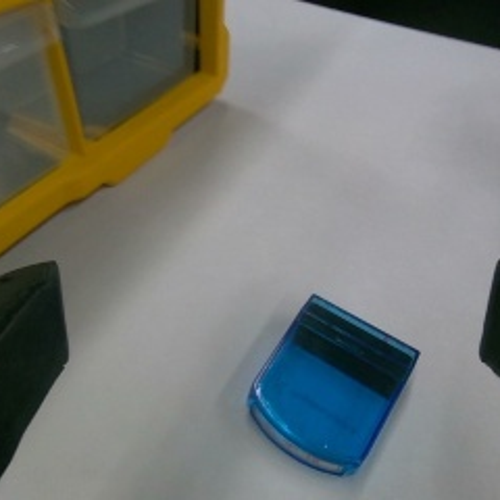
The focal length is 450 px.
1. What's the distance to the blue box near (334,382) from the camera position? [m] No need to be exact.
about 0.18 m
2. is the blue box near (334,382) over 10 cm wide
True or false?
false
